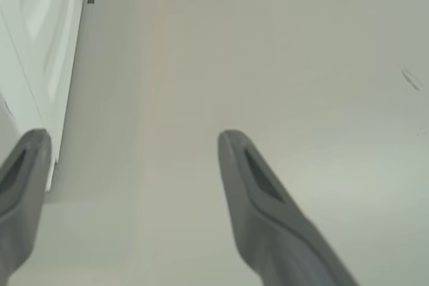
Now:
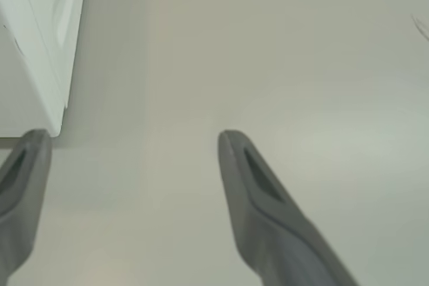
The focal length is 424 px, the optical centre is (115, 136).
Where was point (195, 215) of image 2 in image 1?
[189, 272]
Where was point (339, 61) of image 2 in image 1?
[330, 111]
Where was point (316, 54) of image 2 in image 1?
[306, 104]
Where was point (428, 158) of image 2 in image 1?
[423, 210]
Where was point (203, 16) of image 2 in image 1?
[193, 67]
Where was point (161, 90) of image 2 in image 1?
[153, 141]
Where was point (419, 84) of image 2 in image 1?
[410, 134]
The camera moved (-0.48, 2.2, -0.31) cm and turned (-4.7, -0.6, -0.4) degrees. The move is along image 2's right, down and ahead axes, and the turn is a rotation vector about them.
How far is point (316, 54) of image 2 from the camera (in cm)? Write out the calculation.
In image 1: (306, 104)
Lens distortion: small
Corrected for the turn = (306, 104) rotated by (4.7, 0.6, 0.4) degrees = (314, 70)
Parallax in y = 70 - 54 = 16 px
Pixels from centre = 70 - 136 = -66 px
Depth = (focal length * move down - pixels from centre * move ahead) / parallax = (424 * 2.2 - (-66) * (-0.31)) / 16 = (932.8 - 20.46) / 16 = 912.34 / 16 = 57.0 cm
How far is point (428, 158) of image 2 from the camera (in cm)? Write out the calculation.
In image 1: (423, 210)
Lens distortion: too large to triangulate
Depth by eye ≈ 46.9 cm
